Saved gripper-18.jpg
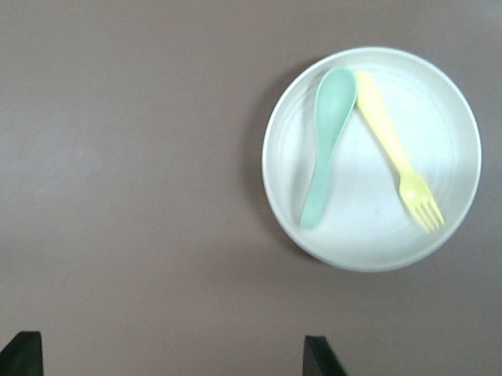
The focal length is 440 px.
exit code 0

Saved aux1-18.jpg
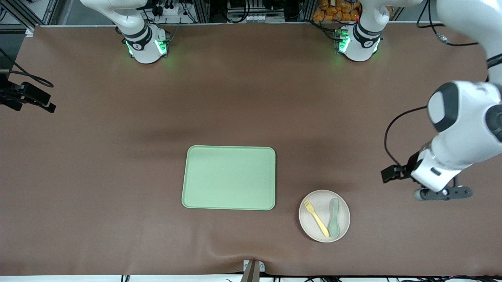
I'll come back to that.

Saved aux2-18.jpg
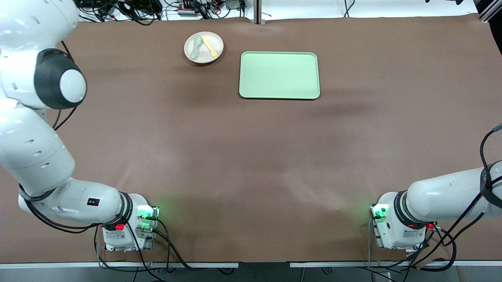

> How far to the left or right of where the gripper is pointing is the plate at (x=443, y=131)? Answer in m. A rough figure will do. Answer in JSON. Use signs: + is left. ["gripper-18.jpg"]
{"left_m": -0.24}
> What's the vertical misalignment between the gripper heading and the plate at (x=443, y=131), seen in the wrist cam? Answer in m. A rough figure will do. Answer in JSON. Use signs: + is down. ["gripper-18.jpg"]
{"down_m": -0.10}
